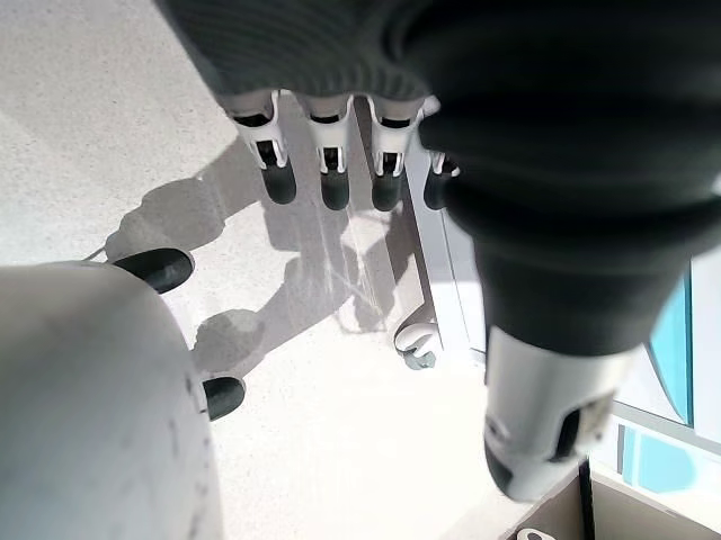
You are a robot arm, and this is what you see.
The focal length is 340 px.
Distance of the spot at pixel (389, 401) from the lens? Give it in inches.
Approx. 32.0 in
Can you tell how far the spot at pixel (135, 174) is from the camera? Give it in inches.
Approx. 22.1 in
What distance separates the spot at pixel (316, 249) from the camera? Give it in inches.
Approx. 27.4 in
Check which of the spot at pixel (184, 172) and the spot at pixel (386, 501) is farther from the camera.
The spot at pixel (386, 501)
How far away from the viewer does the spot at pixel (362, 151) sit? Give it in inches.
Approx. 27.5 in
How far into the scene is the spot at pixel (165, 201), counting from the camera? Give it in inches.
Approx. 23.0 in
